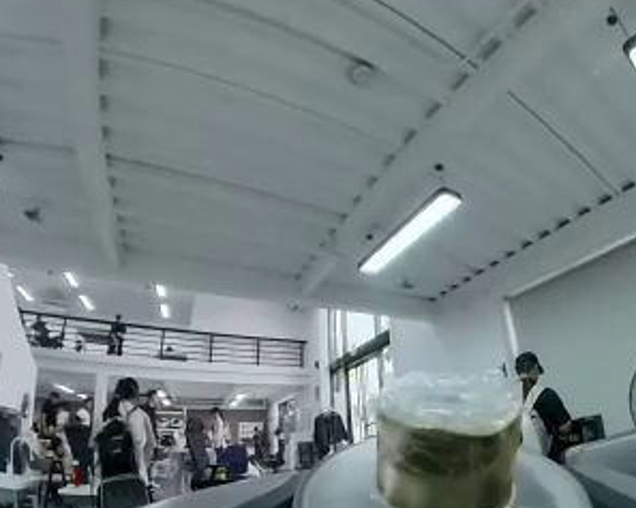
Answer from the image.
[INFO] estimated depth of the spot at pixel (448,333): 4119 millimeters.
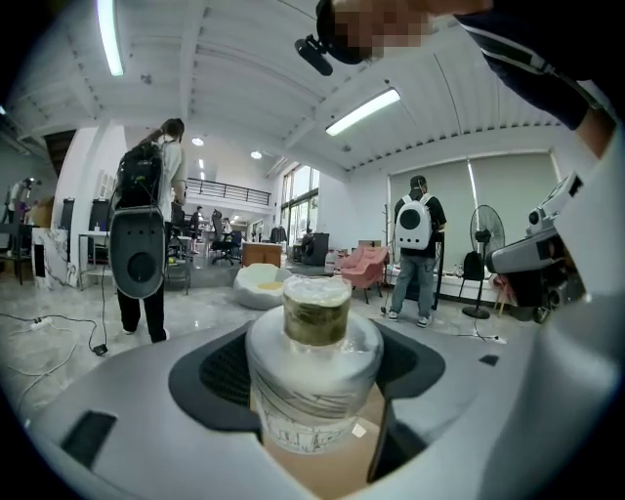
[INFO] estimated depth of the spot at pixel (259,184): 5664 millimeters.
